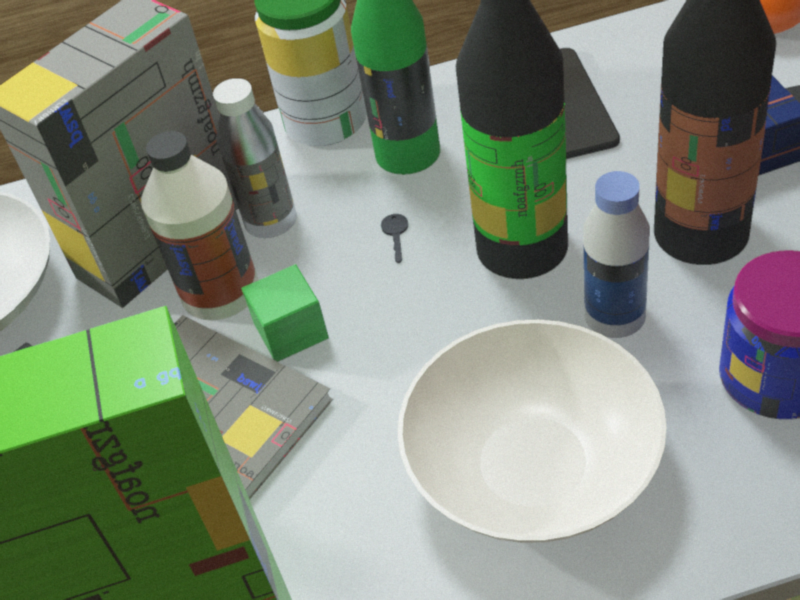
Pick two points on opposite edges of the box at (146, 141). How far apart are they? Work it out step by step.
Actual size ≈ 16.1 cm
Opposite edges: (35, 197), (216, 107)
Size in pixels = √((216 − 35)² + (197 − 107)²) = 202 px
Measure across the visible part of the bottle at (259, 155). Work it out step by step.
Actual size ≈ 4.5 cm
Opposite edges: (225, 165), (279, 150)
Size in pixels = √((279 − 225)² + (165 − 150)²) = 56 px
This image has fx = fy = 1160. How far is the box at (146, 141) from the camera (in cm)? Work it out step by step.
Depth = focal length × actual size ÷ size in pixels = 1160 × 16.1 ÷ 202 = 92.5 cm
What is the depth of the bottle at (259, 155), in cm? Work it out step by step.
Depth = focal length × actual size ÷ size in pixels = 1160 × 4.5 ÷ 56 = 93.2 cm
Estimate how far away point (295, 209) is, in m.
1.006
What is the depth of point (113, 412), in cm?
49.0
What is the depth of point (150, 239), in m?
0.953
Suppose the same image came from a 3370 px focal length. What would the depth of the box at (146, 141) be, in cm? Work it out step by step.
Depth = focal length × actual size ÷ size in pixels = 3370 × 16.1 ÷ 202 = 268.6 cm
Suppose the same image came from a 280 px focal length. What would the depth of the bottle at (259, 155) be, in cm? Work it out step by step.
Depth = focal length × actual size ÷ size in pixels = 280 × 4.5 ÷ 56 = 22.5 cm
